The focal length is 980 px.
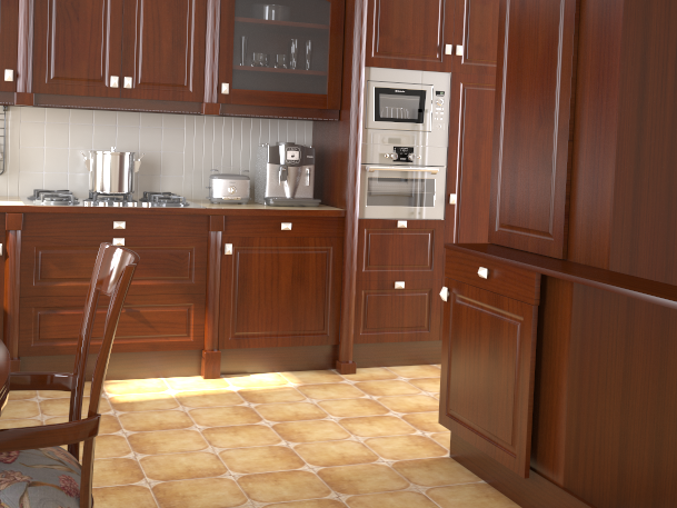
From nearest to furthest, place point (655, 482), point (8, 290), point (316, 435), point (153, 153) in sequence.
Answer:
point (655, 482)
point (316, 435)
point (8, 290)
point (153, 153)

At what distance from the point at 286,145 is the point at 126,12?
1.02 meters

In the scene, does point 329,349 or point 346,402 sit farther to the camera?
point 329,349

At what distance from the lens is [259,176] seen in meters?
5.09

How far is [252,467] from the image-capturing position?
351 centimetres

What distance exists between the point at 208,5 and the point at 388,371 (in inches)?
79.4

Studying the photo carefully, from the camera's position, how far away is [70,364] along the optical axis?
180 inches

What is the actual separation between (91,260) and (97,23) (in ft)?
3.56

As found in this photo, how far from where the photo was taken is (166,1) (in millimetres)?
4592

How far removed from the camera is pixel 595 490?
9.98 feet

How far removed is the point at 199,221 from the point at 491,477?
196cm

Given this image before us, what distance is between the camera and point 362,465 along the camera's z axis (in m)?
3.57

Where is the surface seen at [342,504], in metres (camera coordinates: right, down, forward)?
(0.02, 0.79, 3.19)

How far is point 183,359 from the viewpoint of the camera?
15.5 feet

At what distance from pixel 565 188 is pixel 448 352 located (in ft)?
2.59

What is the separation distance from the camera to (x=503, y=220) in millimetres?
3528

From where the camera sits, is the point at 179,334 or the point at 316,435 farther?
the point at 179,334

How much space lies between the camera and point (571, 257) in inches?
124

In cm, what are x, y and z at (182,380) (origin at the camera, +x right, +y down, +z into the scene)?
(-73, 59, 468)

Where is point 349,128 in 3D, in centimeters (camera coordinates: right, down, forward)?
(5, -62, 481)

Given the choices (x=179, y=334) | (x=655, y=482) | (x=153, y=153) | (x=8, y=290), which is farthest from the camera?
(x=153, y=153)

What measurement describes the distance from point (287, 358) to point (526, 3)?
227cm

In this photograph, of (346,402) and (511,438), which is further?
(346,402)
